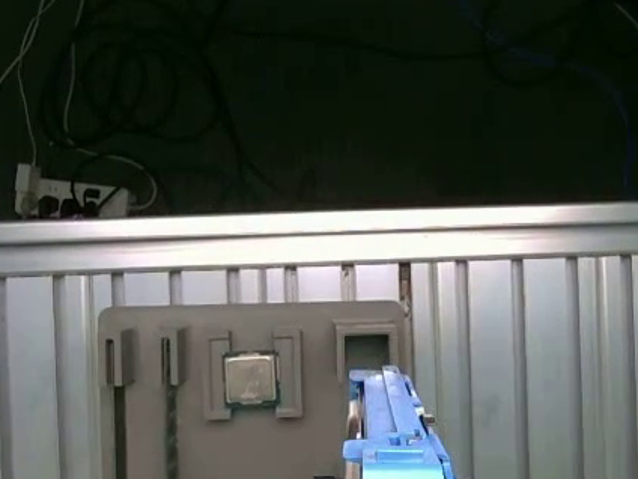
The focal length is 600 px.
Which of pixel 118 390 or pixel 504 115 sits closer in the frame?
pixel 118 390

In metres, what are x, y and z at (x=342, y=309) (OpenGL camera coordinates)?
(0.016, -0.048, -0.402)

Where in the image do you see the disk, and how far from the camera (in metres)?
(390, 440), 0.143 metres

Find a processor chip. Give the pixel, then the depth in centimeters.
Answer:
(249,380), 39.1 centimeters

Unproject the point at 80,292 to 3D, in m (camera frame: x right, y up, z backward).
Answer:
(-0.162, -0.037, -0.416)

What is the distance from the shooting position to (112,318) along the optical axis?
404 mm

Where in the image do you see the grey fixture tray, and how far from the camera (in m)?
(267, 478), 0.398 m

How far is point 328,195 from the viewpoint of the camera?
1.235 metres

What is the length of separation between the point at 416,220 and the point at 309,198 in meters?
0.831

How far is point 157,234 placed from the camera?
0.417m

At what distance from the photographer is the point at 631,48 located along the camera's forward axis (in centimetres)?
123.3

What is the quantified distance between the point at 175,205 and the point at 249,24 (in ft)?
1.311

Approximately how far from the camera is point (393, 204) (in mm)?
1232

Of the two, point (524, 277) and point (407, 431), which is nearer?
point (407, 431)

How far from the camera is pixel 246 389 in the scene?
1.284 ft

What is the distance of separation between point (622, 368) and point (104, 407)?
0.359 meters

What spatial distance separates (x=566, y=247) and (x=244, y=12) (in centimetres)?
101.8

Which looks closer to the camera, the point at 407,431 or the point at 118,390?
the point at 407,431

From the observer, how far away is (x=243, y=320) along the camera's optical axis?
1.321 ft

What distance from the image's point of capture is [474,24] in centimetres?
124.0
